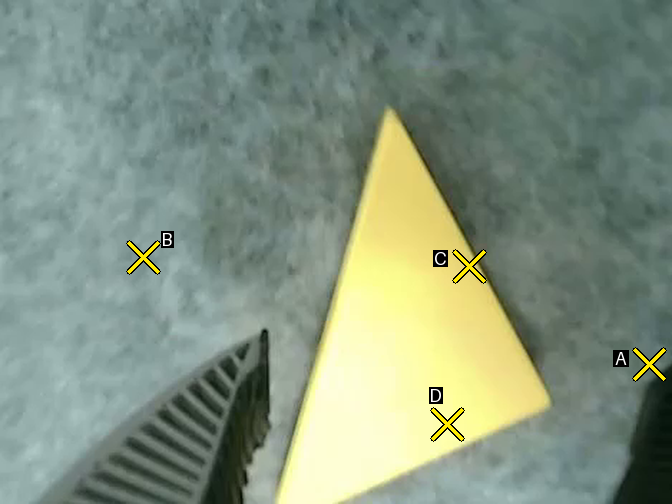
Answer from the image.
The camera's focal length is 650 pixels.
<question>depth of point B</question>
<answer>5.4 in.</answer>
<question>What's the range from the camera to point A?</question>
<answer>5.6 in.</answer>
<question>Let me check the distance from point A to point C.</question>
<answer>1.8 in.</answer>
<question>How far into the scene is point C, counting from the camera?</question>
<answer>5.4 in.</answer>
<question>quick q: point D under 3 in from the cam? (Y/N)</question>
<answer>N.</answer>
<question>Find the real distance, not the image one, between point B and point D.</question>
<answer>3.0 in.</answer>
